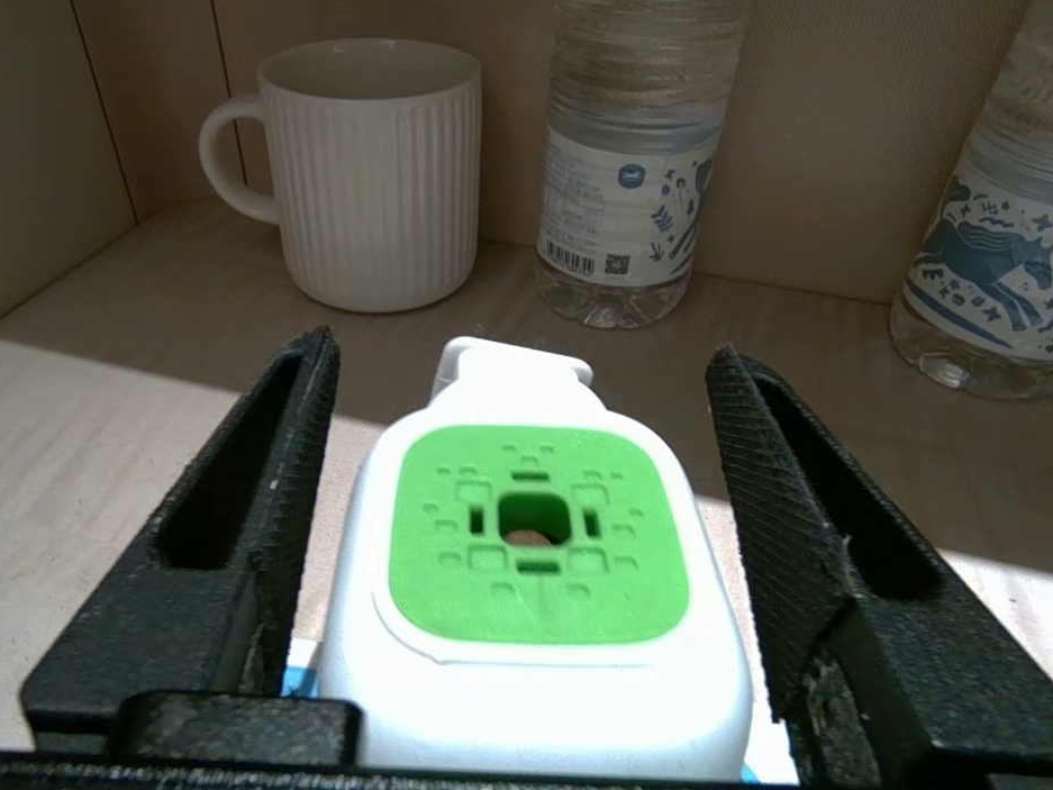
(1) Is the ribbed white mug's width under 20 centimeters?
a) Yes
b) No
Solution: a) Yes
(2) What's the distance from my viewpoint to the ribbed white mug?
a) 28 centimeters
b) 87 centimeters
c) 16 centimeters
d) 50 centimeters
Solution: a) 28 centimeters
